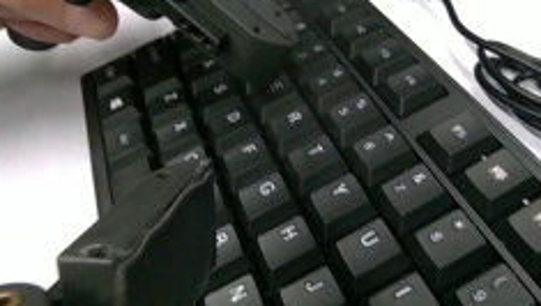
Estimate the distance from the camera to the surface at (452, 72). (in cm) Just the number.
19
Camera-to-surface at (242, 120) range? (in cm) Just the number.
18
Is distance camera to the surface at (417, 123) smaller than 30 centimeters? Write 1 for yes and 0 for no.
1
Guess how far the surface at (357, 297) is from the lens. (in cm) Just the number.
13
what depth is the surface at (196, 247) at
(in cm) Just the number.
8
